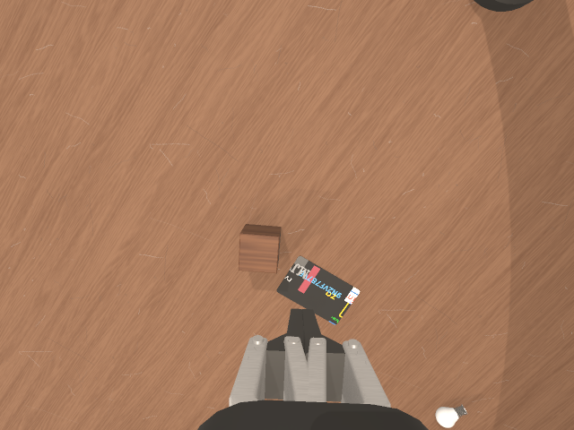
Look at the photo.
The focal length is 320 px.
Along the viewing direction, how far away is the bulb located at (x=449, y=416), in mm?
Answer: About 393 mm.
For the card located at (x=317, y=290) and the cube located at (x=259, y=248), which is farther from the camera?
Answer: The card.
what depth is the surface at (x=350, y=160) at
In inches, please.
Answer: About 13.6 in.
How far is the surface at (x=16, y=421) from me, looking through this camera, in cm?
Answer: About 43.4 cm.
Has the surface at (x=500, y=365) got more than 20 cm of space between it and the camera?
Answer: Yes.
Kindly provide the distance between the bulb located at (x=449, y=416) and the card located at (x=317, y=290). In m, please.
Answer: About 0.229 m.
